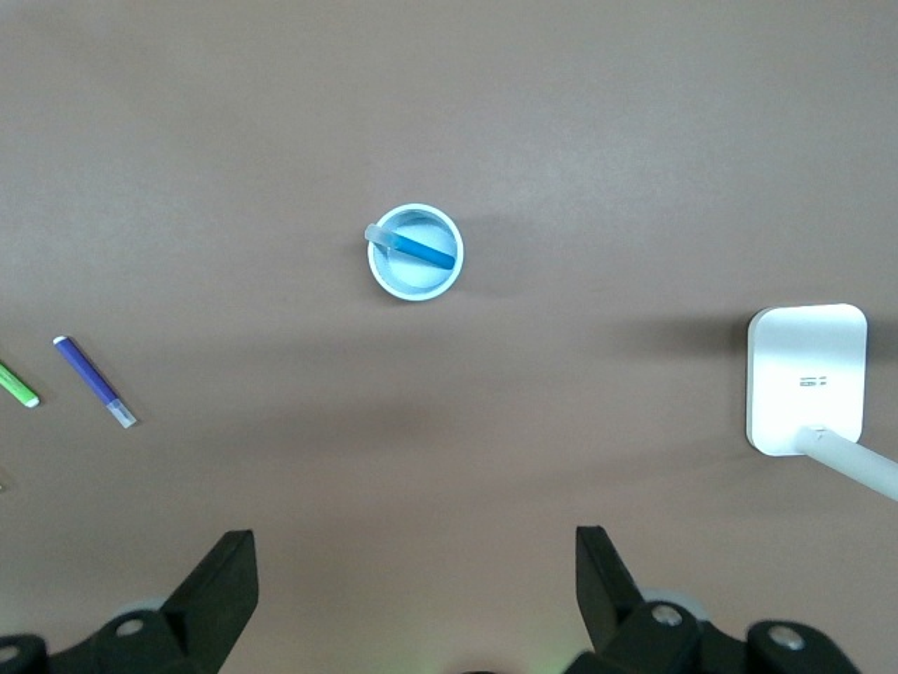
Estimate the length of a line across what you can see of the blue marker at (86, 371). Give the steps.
True span ≈ 13.2 cm
Edges: (59, 337), (131, 425)
Span in the image = √((131 - 59)² + (425 - 337)²) = 114 px
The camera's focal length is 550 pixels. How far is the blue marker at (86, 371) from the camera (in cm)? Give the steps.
Distance from the camera = focal length × true span / span in the image = 550 × 13.2 / 114 = 63.7 cm
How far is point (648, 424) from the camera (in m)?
0.624
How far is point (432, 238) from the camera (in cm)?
58.0
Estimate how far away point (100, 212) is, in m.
0.616
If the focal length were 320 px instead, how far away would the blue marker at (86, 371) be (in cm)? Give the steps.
Distance from the camera = focal length × true span / span in the image = 320 × 13.2 / 114 = 37.1 cm
